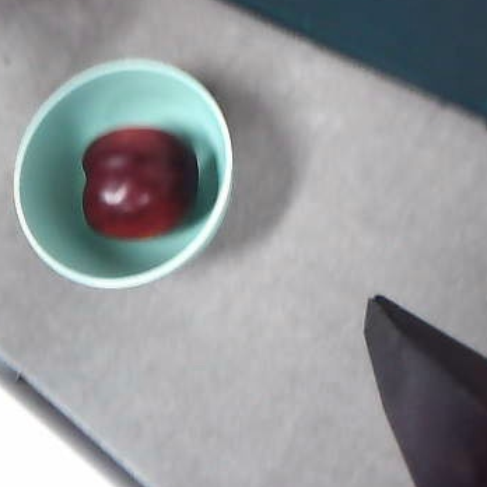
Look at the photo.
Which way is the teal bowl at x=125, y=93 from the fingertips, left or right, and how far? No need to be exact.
3 cm left, roughly.
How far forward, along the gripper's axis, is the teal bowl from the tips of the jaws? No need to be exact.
The teal bowl is 24 cm ahead.
